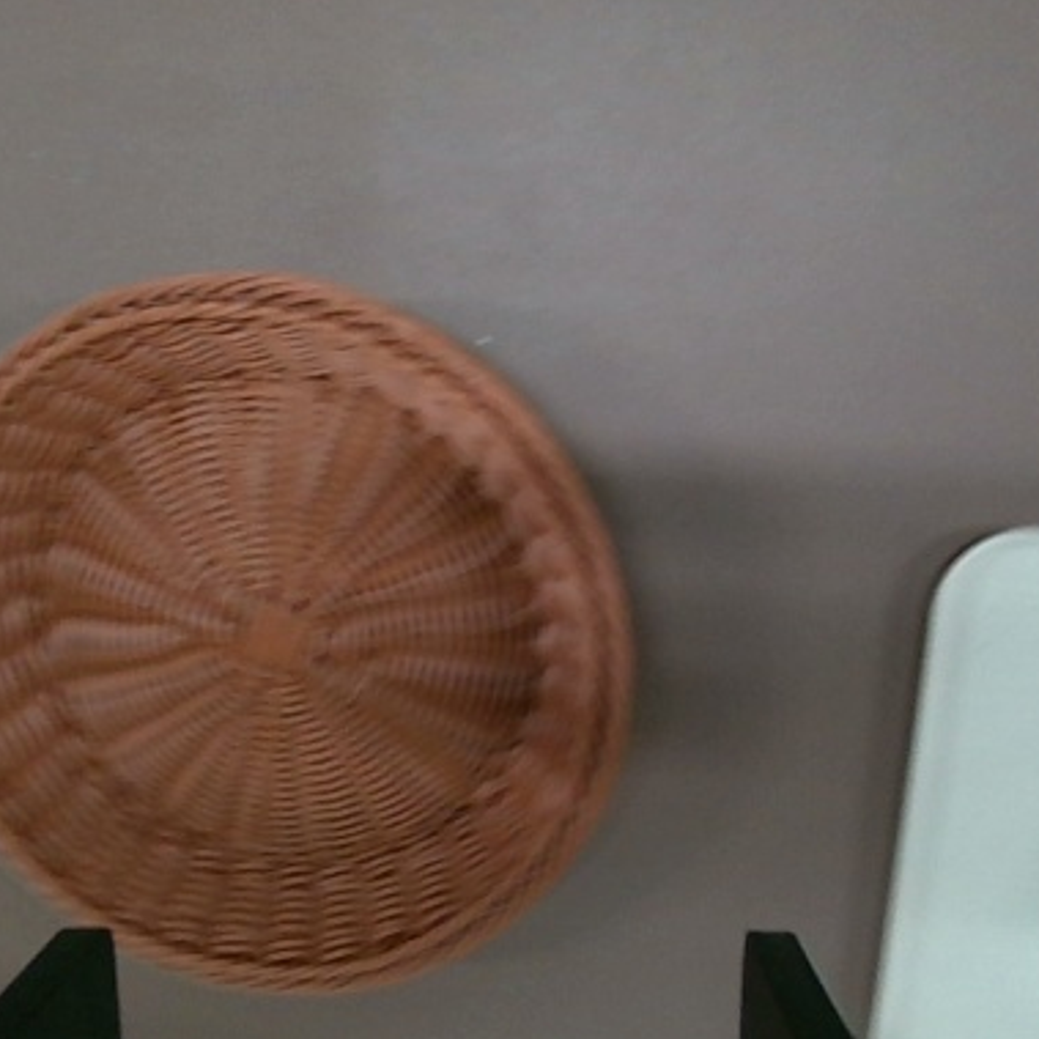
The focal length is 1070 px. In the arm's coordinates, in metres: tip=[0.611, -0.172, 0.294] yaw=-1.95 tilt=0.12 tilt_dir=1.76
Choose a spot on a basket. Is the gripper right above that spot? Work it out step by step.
Basket: pixel (261, 634)
Spot straight below the gripper: (550, 586)
Offset right in the image ≈ -0.126 m
Offset up in the image ≈ -0.028 m
Image right, in the arm's axes = (cos(yaw), sin(yaw)) = (cos(-1.95), sin(-1.95)) = (-0.370, -0.929)
Image up, in the arm's axes = (-sin(yaw), cos(yaw)) = (0.929, -0.370)
Move = offset right × image right + offset up × image up = -0.126 × (-0.370, -0.929) + (-0.028) × (0.929, -0.370) = (0.021, 0.127) m
Target = tip + move = (0.611, -0.172) + (0.021, 0.127) = (0.632, -0.045) m
Length of the move = √(0.021² + 0.127²) = 0.129 m
Lined up (within 0.02 m)? 0.129 ≥ 0.02, so no
